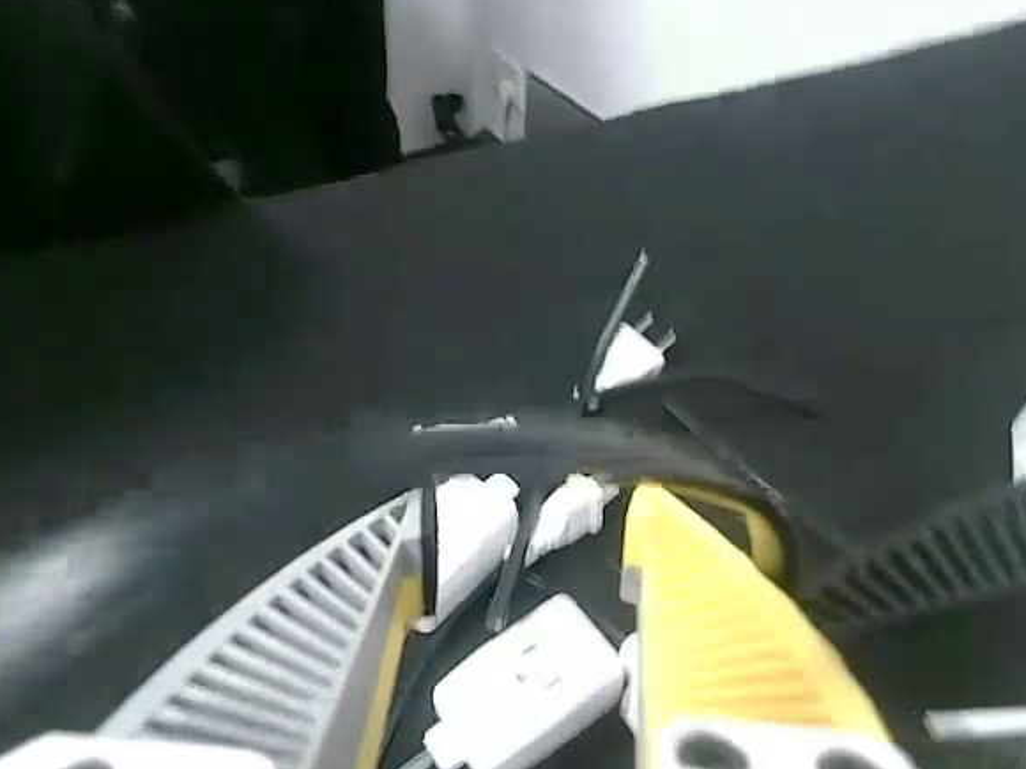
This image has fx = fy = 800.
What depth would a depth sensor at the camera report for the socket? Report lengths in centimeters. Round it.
22
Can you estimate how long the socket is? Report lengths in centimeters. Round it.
6
